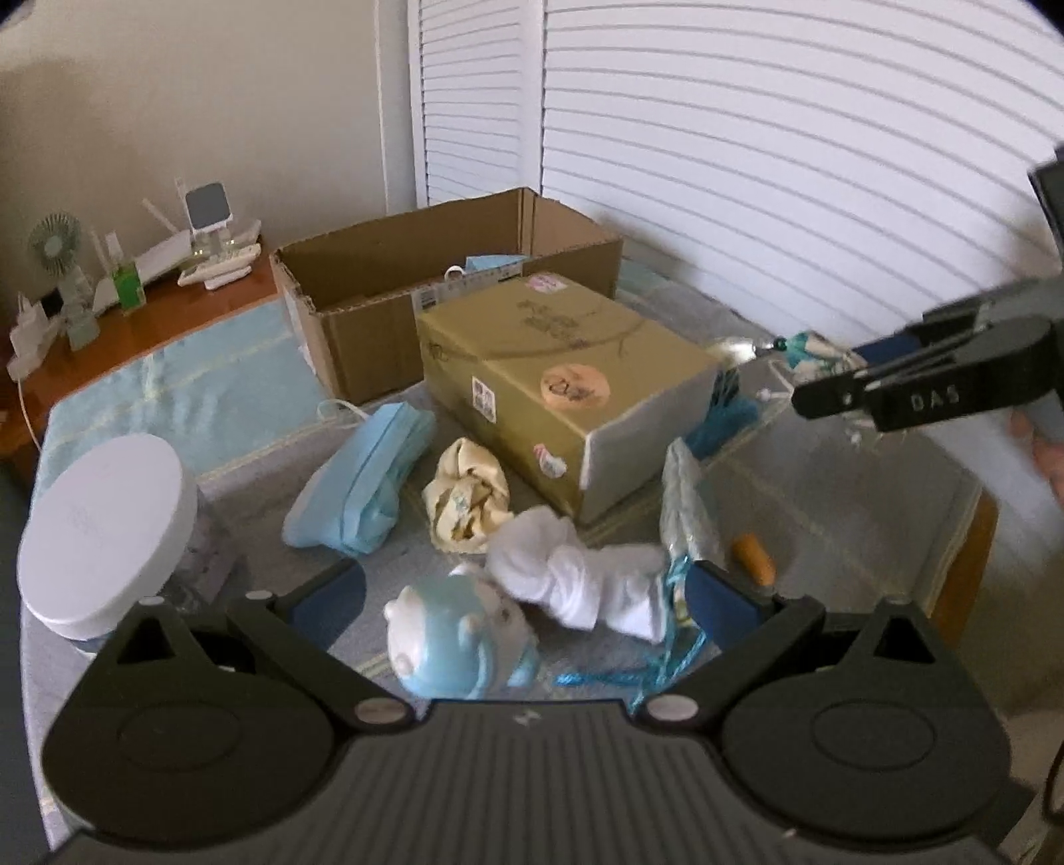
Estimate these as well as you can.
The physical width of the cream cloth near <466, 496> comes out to 3.9 cm.
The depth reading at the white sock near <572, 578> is 16.4 cm.
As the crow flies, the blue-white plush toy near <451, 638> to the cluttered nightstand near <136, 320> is 71.5 cm.
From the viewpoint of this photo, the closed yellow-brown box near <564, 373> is 21.5 cm away.
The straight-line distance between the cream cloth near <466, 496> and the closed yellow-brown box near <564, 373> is 6.8 cm.
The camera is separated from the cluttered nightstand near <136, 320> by 54.0 cm.
